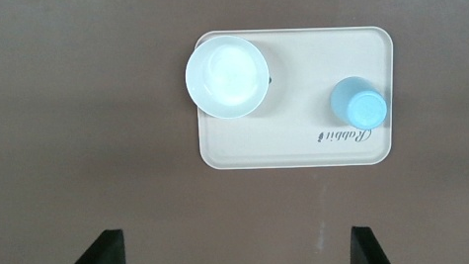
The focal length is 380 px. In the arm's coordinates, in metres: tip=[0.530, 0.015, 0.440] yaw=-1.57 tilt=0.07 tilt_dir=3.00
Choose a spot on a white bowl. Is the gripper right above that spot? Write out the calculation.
White bowl: at (226, 68)
Where the gripper would land: (259, 87)
Offset right in the image: about -0.050 m
Offset up in the image: about 0.027 m
Image right, in the arm's axes = (cos(yaw), sin(yaw)) = (cos(-1.57), sin(-1.57)) = (0.001, -1.000)
Image up, in the arm's axes = (-sin(yaw), cos(yaw)) = (1.000, 0.001)
Move = offset right * image right + offset up * image up = -0.050 * (0.001, -1.000) + 0.027 * (1.000, 0.001) = (0.027, 0.050) m
Goal = tip + move = (0.530, 0.015) + (0.027, 0.050) = (0.557, 0.065) m
Length of the move = sqrt(0.027^2 + 0.050^2) = 0.057 m
Lined up (within 0.02 m)? 0.057 >= 0.02, so no
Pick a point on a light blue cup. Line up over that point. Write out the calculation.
Light blue cup: at (357, 105)
Where the gripper would land: (259, 87)
Offset right in the image: about 0.135 m
Offset up in the image: about -0.019 m
Image right, in the arm's axes = (cos(yaw), sin(yaw)) = (cos(-1.57), sin(-1.57)) = (0.001, -1.000)
Image up, in the arm's axes = (-sin(yaw), cos(yaw)) = (1.000, 0.001)
Move = offset right * image right + offset up * image up = 0.135 * (0.001, -1.000) + (-0.019) * (1.000, 0.001) = (-0.019, -0.135) m
Goal = tip + move = (0.530, 0.015) + (-0.019, -0.135) = (0.511, -0.120) m
Length of the move = sqrt((-0.019)^2 + (-0.135)^2) = 0.136 m
Lined up before moving (within 0.02 m)? 0.136 >= 0.02, so no
